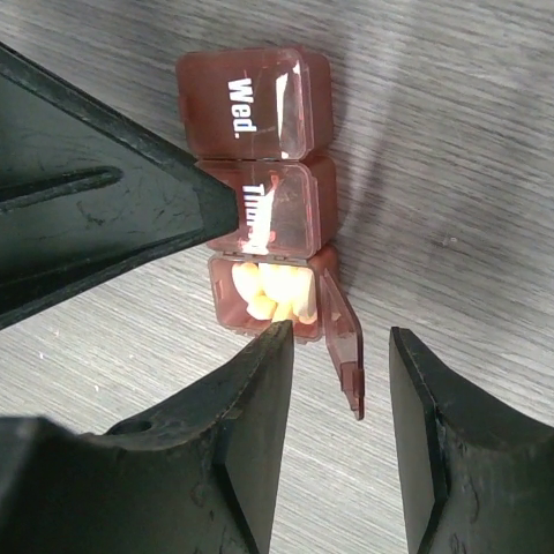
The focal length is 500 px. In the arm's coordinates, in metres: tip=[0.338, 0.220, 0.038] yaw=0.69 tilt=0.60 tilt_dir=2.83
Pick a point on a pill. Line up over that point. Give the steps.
Pill: at (247, 279)
Where the gripper would land: (338, 332)
Gap right in the picture ≈ -0.034 m
Gap up in the picture ≈ 0.011 m
Picture right, in the arm's axes = (cos(yaw), sin(yaw)) = (cos(0.69), sin(0.69)) = (0.771, 0.637)
Picture up, in the arm's axes = (-sin(yaw), cos(yaw)) = (-0.637, 0.771)
Move = gap right × picture right + gap up × picture up = -0.034 × (0.771, 0.637) + 0.011 × (-0.637, 0.771) = (-0.033, -0.013) m
New position = tip + move = (0.338, 0.220) + (-0.033, -0.013) = (0.305, 0.207) m
Distance to move = √((-0.033)² + (-0.013)²) = 0.035 m
Lined up before the move (within 0.02 m)? 0.035 ≥ 0.02, so no
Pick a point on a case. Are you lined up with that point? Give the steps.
Case: at (256, 110)
Where the gripper would land: (338, 332)
Gap right in the picture ≈ -0.022 m
Gap up in the picture ≈ 0.064 m
Picture right, in the arm's axes = (cos(yaw), sin(yaw)) = (cos(0.69), sin(0.69)) = (0.771, 0.637)
Picture up, in the arm's axes = (-sin(yaw), cos(yaw)) = (-0.637, 0.771)
Move = gap right × picture right + gap up × picture up = -0.022 × (0.771, 0.637) + 0.064 × (-0.637, 0.771) = (-0.058, 0.035) m
New position = tip + move = (0.338, 0.220) + (-0.058, 0.035) = (0.280, 0.255) m
Distance to move = √((-0.058)² + 0.035²) = 0.068 m
Lined up (within 0.02 m)? 0.068 ≥ 0.02, so no
